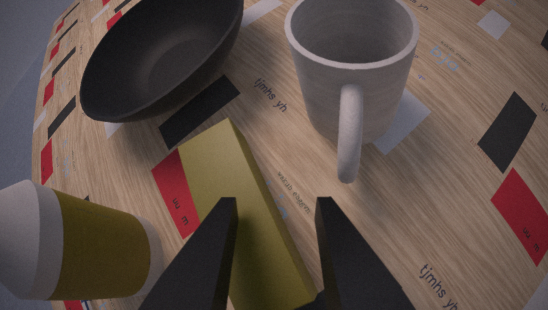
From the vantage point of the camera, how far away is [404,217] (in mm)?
139

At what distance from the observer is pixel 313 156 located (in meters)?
0.169

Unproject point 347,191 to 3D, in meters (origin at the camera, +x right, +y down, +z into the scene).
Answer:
(0.046, 0.023, 0.154)

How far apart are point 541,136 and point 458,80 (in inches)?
3.54

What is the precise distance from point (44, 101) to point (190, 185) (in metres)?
0.432

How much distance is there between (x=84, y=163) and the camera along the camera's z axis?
228mm

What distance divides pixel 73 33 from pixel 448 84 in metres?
0.679

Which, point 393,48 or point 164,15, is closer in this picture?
point 393,48

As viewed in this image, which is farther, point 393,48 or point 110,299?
point 110,299

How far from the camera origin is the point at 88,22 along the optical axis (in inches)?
15.62

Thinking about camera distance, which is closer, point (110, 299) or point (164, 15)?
point (110, 299)

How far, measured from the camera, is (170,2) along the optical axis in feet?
0.766

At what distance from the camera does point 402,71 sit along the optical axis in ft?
0.333

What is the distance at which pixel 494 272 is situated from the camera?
10.8cm

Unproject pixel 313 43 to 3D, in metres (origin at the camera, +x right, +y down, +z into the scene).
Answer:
(0.025, -0.070, 0.149)

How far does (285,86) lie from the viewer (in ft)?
0.640

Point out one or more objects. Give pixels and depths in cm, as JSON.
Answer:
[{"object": "bowl", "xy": [158, 57], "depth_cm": 24.8}, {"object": "block", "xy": [260, 223], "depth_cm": 12.9}, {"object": "bottle", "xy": [73, 247], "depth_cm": 9.5}, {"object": "mug", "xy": [351, 44], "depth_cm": 15.8}]

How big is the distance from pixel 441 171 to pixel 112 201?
0.265 metres
